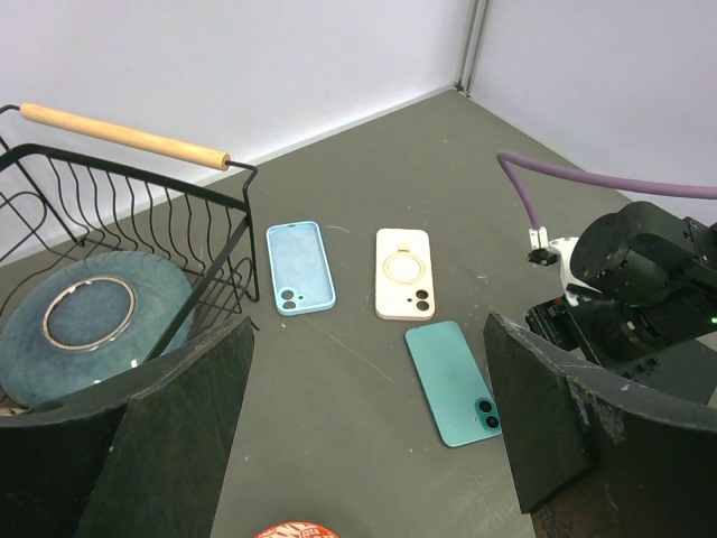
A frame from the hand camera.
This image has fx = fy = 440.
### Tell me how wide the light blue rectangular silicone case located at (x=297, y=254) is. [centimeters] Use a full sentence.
A grasp on the light blue rectangular silicone case located at (x=297, y=254) requires a jaw opening of about 7.7 cm.

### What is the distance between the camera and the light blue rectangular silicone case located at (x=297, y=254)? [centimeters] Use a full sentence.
The range from the camera to the light blue rectangular silicone case located at (x=297, y=254) is 61.4 cm.

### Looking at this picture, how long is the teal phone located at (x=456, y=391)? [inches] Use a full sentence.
The physical length of the teal phone located at (x=456, y=391) comes to roughly 5.6 in.

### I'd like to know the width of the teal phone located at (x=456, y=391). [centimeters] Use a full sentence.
The width of the teal phone located at (x=456, y=391) is 7.0 cm.

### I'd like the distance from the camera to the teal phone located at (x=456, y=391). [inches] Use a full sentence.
From the lens, the teal phone located at (x=456, y=391) is about 19.4 in away.

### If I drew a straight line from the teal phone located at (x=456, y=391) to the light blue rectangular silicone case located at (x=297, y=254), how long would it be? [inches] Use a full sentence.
As the crow flies, the teal phone located at (x=456, y=391) to the light blue rectangular silicone case located at (x=297, y=254) is 11.0 in.

